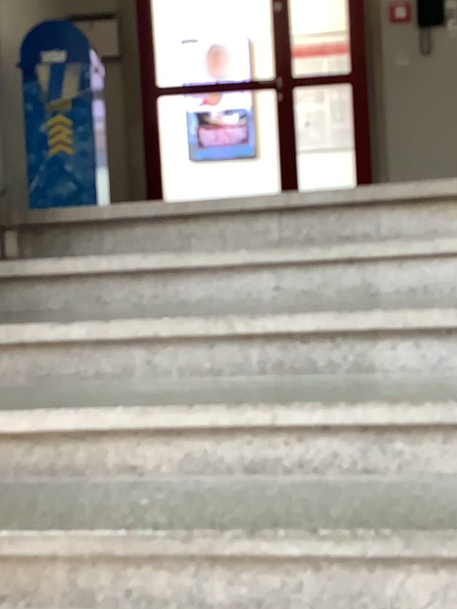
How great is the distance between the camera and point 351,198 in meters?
2.68

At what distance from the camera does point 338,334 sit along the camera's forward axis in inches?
84.6

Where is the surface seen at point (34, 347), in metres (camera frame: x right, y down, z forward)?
(-0.51, 0.11, 2.25)

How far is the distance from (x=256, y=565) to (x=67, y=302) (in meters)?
1.07

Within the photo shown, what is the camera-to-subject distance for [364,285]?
233cm

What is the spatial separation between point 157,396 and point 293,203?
0.94 metres

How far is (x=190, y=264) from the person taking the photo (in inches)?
97.3

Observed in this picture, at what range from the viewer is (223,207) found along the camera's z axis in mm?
2659

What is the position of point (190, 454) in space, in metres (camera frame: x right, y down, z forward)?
(-0.08, 0.33, 1.90)

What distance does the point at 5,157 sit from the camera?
3.08 m

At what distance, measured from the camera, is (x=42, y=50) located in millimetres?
4426

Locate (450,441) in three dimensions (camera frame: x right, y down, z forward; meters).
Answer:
(0.46, 0.28, 1.80)

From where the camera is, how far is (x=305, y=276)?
2.39 metres

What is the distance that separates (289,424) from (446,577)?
0.45m

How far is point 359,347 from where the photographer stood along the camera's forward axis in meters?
2.10
